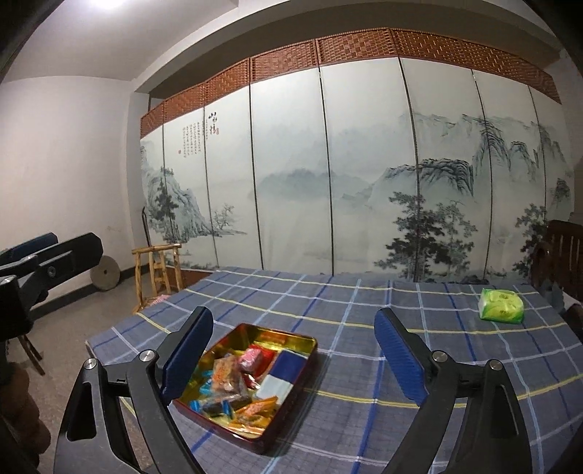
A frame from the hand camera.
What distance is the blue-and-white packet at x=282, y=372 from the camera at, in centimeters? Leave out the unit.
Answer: 33.0
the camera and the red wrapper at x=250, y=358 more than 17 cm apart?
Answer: Yes
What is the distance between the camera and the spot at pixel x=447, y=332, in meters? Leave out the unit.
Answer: 0.399
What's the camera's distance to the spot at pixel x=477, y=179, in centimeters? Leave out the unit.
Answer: 87.5
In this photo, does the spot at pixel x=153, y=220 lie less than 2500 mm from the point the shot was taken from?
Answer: Yes
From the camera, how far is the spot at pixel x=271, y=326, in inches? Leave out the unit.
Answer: 20.6
